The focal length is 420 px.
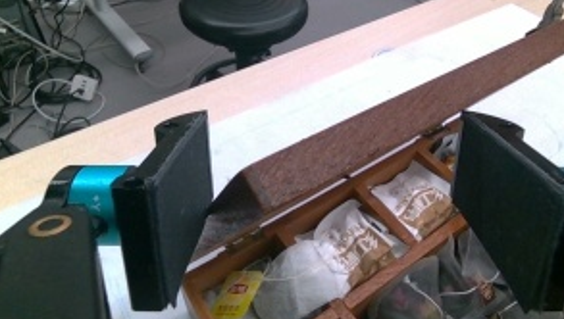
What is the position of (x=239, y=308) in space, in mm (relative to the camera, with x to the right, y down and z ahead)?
(-23, 82, 236)

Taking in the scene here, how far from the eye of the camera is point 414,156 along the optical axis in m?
0.310

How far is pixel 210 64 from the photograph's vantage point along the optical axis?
1548 mm

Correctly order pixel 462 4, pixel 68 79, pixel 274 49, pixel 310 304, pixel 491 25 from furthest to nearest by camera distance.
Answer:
1. pixel 274 49
2. pixel 68 79
3. pixel 462 4
4. pixel 491 25
5. pixel 310 304

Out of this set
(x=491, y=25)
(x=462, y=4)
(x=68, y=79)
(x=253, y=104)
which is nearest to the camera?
(x=253, y=104)

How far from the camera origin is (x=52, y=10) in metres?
1.712

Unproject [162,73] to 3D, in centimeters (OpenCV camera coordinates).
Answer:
(-42.8, -30.9, 150.4)

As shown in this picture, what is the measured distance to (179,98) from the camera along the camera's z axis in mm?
440

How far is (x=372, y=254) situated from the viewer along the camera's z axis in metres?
0.261

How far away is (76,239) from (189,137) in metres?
0.036

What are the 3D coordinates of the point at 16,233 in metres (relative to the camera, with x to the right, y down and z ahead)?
(-0.042, 0.012, 0.067)

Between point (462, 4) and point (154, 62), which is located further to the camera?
point (154, 62)

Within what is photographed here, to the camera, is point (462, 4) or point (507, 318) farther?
point (462, 4)

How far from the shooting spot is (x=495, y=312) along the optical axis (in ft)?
0.792

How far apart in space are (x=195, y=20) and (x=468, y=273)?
85.4 cm

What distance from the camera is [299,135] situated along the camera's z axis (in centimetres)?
38.8

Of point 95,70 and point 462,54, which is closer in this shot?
point 462,54

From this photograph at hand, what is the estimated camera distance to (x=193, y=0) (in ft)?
3.194

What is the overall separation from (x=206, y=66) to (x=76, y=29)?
58.3 centimetres

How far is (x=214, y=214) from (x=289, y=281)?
14.0 cm

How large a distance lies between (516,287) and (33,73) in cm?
166.5

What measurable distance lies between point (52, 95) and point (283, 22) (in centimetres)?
87.9

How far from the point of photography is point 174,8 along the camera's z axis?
179.5 cm
